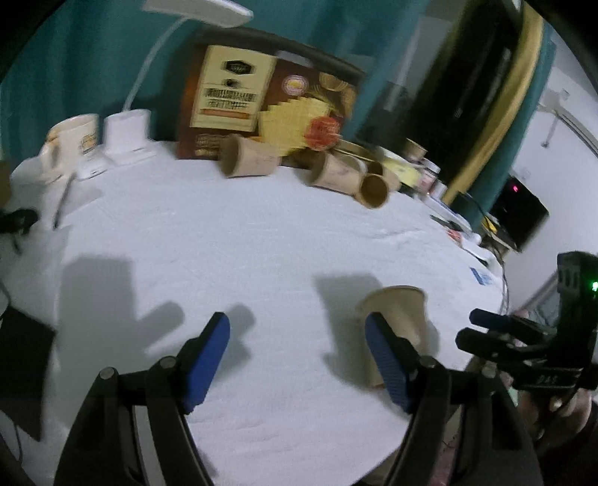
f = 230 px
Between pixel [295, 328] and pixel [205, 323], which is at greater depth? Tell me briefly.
Pixel [295, 328] sits farther back.
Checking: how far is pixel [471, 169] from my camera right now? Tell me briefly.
I'd estimate 84.2 centimetres.
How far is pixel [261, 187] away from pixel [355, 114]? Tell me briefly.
Looks like 37.9 centimetres.
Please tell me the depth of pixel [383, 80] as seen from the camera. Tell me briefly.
It's about 43.3 centimetres away.
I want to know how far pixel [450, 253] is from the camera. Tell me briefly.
I'd say 46.0 centimetres.
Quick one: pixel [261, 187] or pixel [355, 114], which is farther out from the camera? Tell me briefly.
I'd go with pixel [355, 114].
